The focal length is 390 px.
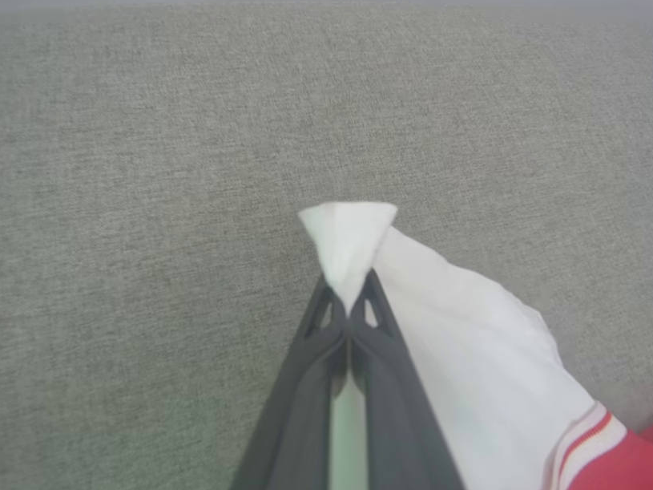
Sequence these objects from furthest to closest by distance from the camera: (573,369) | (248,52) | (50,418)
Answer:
(248,52)
(573,369)
(50,418)

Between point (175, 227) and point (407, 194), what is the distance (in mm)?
101

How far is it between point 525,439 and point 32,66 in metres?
0.262

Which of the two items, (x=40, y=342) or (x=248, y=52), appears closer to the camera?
(x=40, y=342)

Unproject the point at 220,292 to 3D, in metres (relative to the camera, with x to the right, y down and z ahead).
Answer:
(-0.041, 0.018, 0.156)

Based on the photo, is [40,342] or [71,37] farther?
[71,37]

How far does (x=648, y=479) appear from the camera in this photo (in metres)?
0.158

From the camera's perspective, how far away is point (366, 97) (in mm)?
198

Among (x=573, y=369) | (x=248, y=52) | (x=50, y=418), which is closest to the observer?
(x=50, y=418)

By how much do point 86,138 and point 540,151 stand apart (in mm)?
218

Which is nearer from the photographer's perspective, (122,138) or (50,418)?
(50,418)

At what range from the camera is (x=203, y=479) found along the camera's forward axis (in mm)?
138

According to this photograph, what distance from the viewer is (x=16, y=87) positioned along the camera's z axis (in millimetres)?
172

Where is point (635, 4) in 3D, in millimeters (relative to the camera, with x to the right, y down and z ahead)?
(367, -289, 418)

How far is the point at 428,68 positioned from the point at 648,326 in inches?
7.15

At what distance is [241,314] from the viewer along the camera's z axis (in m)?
0.155

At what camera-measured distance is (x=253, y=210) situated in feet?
0.553

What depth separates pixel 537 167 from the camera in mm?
200

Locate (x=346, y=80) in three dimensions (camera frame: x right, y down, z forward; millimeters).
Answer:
(10, -84, 200)

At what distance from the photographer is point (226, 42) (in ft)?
0.648

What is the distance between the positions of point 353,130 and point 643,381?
191 mm

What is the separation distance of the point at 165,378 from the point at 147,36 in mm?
156

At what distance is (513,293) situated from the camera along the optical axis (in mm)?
175
